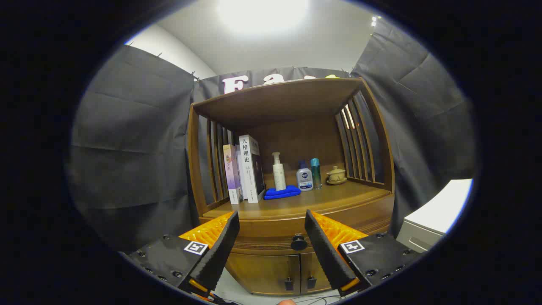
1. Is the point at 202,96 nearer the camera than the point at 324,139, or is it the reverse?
The point at 324,139
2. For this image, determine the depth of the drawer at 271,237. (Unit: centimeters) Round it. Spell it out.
Twenty-nine centimetres
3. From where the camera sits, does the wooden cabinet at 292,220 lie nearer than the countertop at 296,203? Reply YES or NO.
YES
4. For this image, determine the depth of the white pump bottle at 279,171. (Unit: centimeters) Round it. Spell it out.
Fifty-six centimetres
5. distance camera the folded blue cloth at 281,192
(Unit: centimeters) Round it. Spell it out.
Forty-nine centimetres
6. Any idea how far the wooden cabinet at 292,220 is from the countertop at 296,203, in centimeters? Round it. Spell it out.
Eleven centimetres
